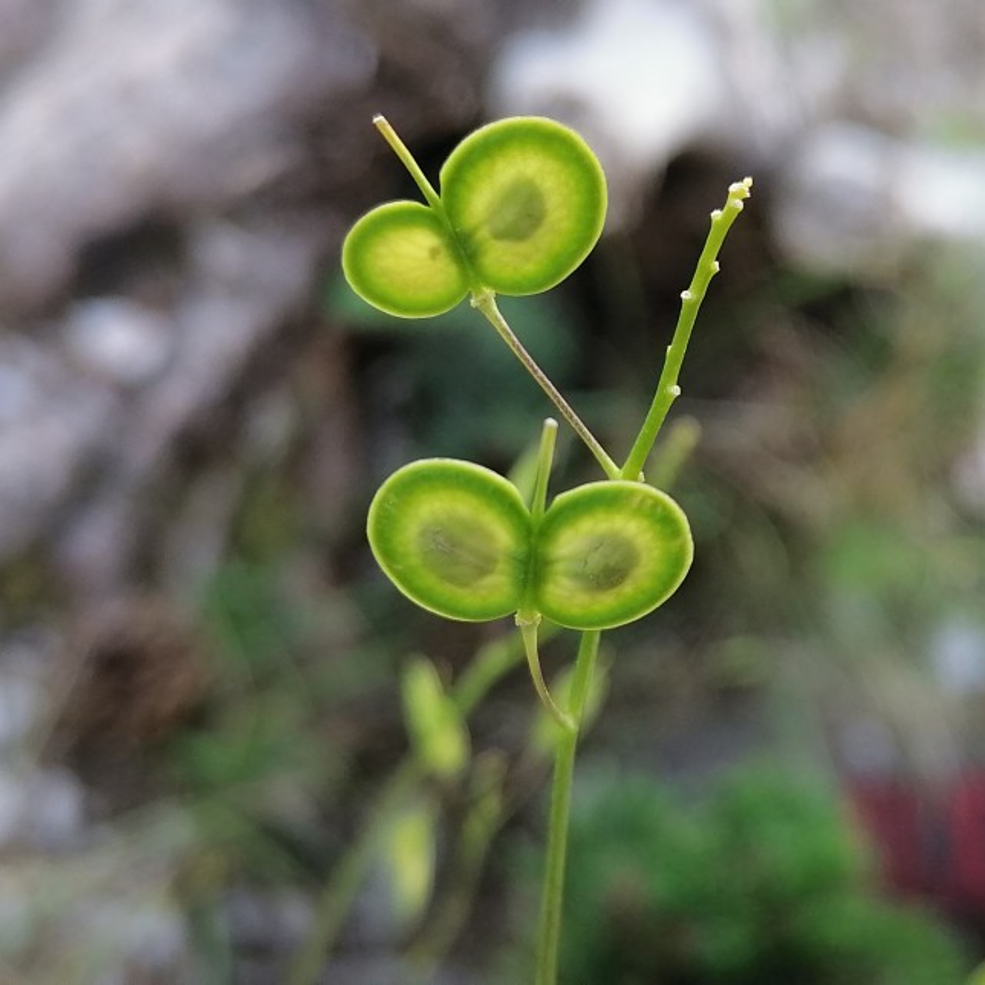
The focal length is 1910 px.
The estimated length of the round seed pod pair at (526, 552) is 1 cm.
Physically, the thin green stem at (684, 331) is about 1 cm in length.
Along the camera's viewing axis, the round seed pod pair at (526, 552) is 7 cm out.
